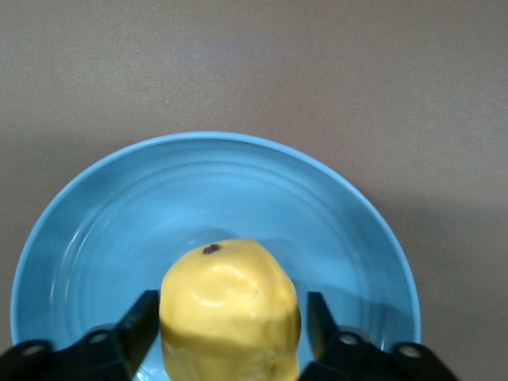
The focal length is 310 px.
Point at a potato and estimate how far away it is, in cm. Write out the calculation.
Position in the image: (230, 302)
Endpoints: (159, 309), (298, 309)
Apparent size = 298 - 159 = 139 px
Actual size ≈ 5.8 cm
Depth = focal length * actual size / apparent size = 310 * 5.8 / 139 = 12.9 cm
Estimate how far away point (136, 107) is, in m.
0.157
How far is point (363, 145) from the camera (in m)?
0.155
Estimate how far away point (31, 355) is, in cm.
9.9
